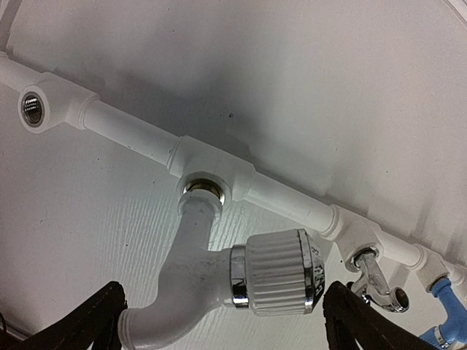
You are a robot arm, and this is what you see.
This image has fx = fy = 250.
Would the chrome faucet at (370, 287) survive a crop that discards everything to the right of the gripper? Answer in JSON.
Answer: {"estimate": "no"}
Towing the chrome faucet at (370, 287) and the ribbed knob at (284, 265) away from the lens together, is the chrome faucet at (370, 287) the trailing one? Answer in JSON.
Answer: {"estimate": "no"}
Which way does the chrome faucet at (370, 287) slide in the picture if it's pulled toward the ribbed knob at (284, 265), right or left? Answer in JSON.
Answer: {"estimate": "left"}
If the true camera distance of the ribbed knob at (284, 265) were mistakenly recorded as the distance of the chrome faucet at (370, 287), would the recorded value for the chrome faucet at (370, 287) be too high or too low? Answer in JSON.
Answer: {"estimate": "too low"}
